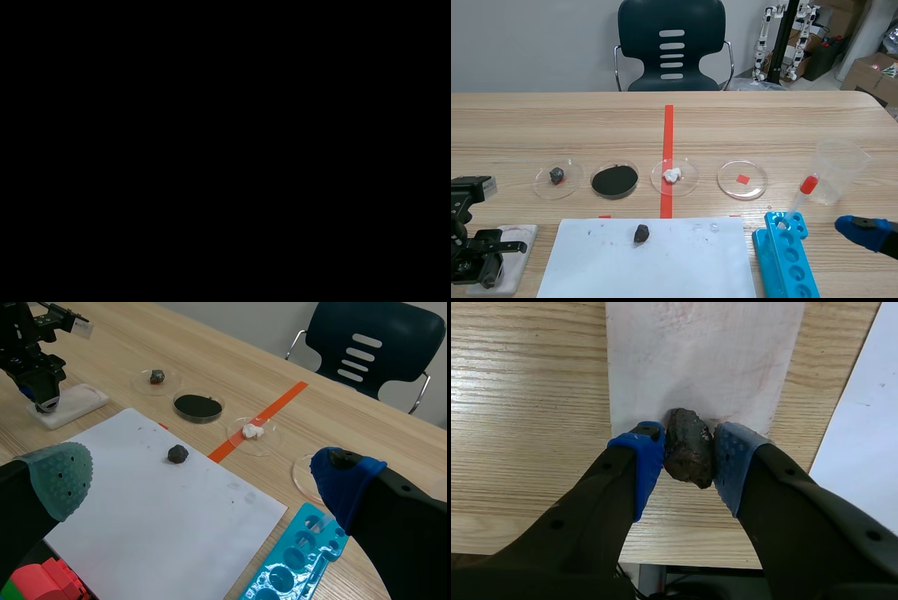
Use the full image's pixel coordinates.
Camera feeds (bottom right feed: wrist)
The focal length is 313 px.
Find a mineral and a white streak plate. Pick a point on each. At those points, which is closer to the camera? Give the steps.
Mineral: at (686, 443), depth ≈ 12.3 cm
White streak plate: at (706, 330), depth ≈ 10.0 cm
Depths: 10.0 < 12.3
Answer: white streak plate
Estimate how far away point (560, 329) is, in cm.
11.0
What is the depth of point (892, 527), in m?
0.167
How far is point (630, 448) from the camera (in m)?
0.109
